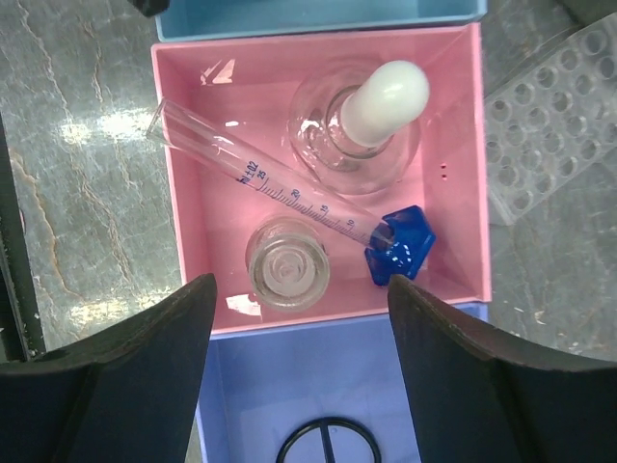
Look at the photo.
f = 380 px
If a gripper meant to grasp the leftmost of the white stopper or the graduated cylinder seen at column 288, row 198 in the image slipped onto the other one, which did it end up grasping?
The white stopper.
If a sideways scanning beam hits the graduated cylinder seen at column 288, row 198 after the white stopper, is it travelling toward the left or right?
Left.
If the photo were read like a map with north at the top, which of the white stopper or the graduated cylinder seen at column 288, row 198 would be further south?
The graduated cylinder.
